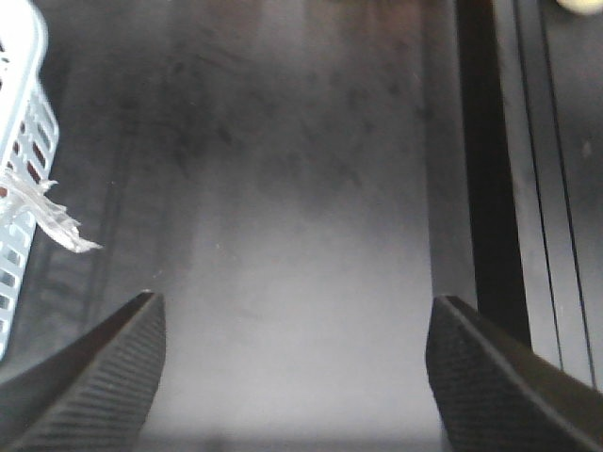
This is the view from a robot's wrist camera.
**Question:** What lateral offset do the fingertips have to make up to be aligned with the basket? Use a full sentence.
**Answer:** The off-center distance of the basket from the gripper centerline is 0.169m to the left.

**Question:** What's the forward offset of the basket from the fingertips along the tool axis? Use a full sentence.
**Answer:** The approach depth from the fingertips to the basket is about 0.186m.

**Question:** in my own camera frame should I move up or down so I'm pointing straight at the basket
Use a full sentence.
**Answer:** To point right at the basket, the image-frame shift for the gripper is up.

